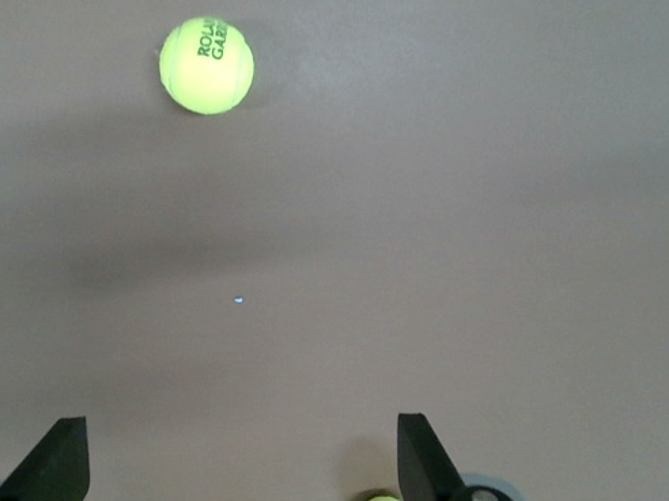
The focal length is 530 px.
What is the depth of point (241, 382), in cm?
49.0
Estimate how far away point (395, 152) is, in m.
0.444
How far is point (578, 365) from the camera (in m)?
0.511
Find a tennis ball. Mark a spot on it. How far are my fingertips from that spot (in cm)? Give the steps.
Where the fingertips would meet: at (243, 422), depth: about 16.4 cm
Tennis ball: at (207, 59), depth: about 35.9 cm
Forward = object depth - fingertip depth = 35.9 - 16.4 = 19.5 cm
Right of the fingertips: about -3.7 cm
Down from the fingertips: about -17.8 cm
Distance = sqrt(forward^2 + right^2 + down^2) = sqrt(19.5^2 + (-3.7)^2 + (-17.8)^2) = 26.7 cm
